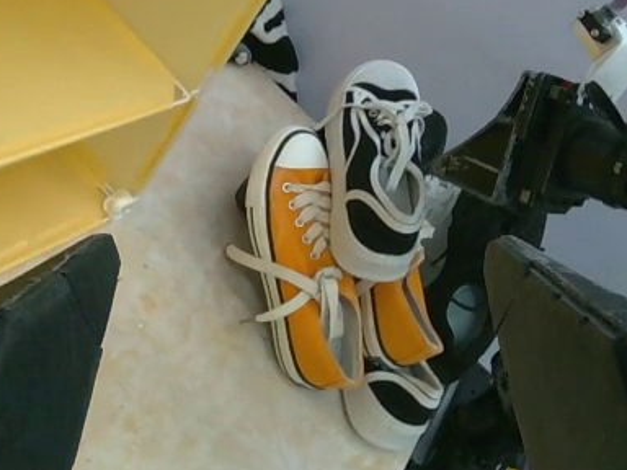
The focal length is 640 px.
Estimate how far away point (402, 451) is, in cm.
60.6
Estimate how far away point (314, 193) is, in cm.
59.8
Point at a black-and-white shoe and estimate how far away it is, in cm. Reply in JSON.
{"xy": [374, 119], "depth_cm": 60.1}
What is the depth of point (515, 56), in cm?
80.7
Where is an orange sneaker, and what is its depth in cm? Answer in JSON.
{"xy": [312, 314], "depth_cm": 56.6}
